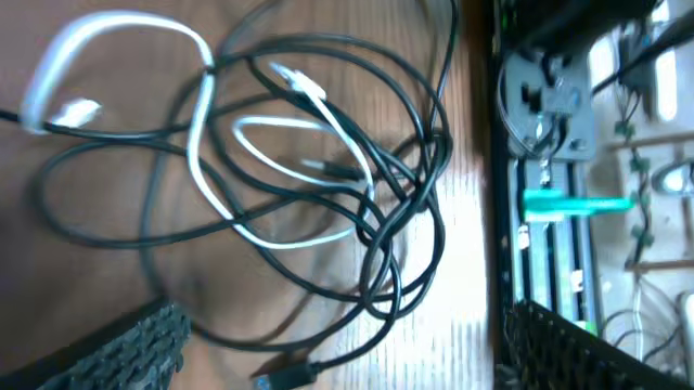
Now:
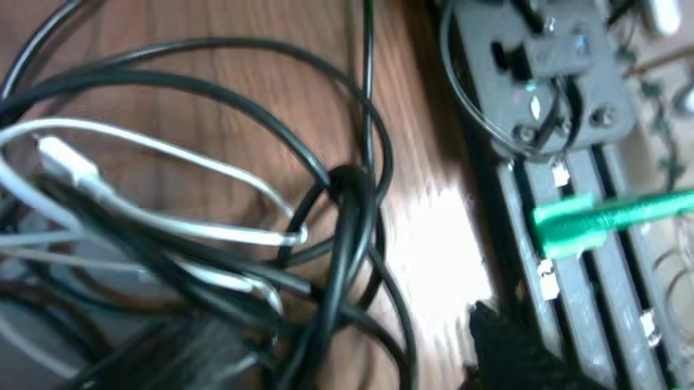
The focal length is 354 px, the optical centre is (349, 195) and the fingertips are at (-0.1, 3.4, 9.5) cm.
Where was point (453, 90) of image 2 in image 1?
[497, 103]
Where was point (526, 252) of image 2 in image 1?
[513, 216]
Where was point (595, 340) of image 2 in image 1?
[543, 277]
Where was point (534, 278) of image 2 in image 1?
[515, 233]
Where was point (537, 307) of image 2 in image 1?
[513, 250]
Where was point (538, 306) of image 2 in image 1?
[513, 249]
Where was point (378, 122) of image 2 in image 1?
[442, 114]
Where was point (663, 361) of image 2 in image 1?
[579, 301]
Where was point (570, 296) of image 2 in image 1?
[534, 249]
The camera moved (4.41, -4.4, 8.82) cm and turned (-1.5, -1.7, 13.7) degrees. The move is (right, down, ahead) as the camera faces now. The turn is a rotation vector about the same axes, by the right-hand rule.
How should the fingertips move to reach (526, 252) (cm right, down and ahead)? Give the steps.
In image 1: (513, 216)
Lens distortion: small
With the camera's turn undone = (513, 216) rotated by (1.5, 1.7, -13.7) degrees = (525, 166)
Parallax in y = 166 − 252 = -86 px
Pixels from centre = 166 − 195 = -29 px
Depth = (focal length × move down − pixels from centre × move ahead) / parallax = (354 × (-4.4) − (-29) × 8.82) / (-86) = (-1557.6 − (-255.78)) / (-86) = -1301.82 / (-86) = 15.1 cm
Right of the camera = (x − centre x) × depth / focal length = (526 − 349) × 15.1 / 354 = 7.5 cm
Down from the camera = (y − centre y) × depth / focal length = (252 − 195) × 15.1 / 354 = 2.4 cm
From the fingertips = (right, down, depth) − fingertips = (7.5, 2.4, 15.1) − (-0.1, 3.4, 9.5) = (7.6, -1.0, 5.6) cm
Between the fingers? no
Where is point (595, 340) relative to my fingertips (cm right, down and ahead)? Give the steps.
In image 1: (543, 277)
Lens distortion: small
With the camera's turn undone = (543, 277) rotated by (1.5, 1.7, -13.7) degrees = (569, 219)
Parallax in y = 219 − 340 = -121 px
Pixels from centre = 219 − 195 = 24 px
Depth = (focal length × move down − pixels from centre × move ahead) / parallax = (354 × (-4.4) − 24 × 8.82) / (-121) = (-1557.6 − 211.68) / (-121) = -1769.28 / (-121) = 14.6 cm
Right of the camera ≈ 10.3 cm
Down from the camera ≈ 6.1 cm
From the fingertips = (right, down, depth) − fingertips = (10.3, 6.1, 14.6) − (-0.1, 3.4, 9.5) = (10.4, 2.7, 5.1) cm
Between the fingers? no
